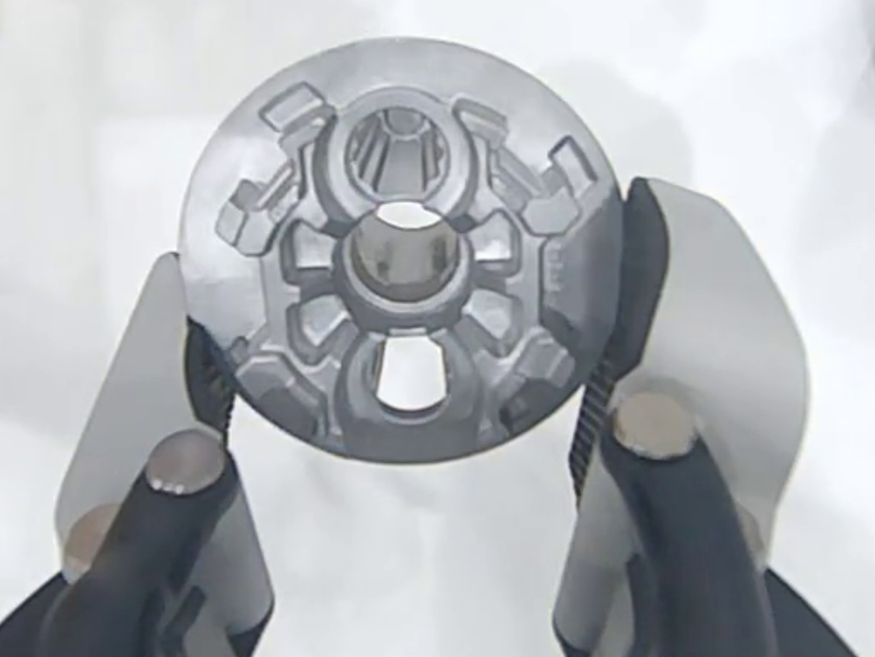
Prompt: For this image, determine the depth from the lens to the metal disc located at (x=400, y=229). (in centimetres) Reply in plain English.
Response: In this image, the depth of the metal disc located at (x=400, y=229) is roughly 10.6 cm.

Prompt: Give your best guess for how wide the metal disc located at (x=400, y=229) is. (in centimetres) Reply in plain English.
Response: The real width of the metal disc located at (x=400, y=229) is roughly 5.7 cm.

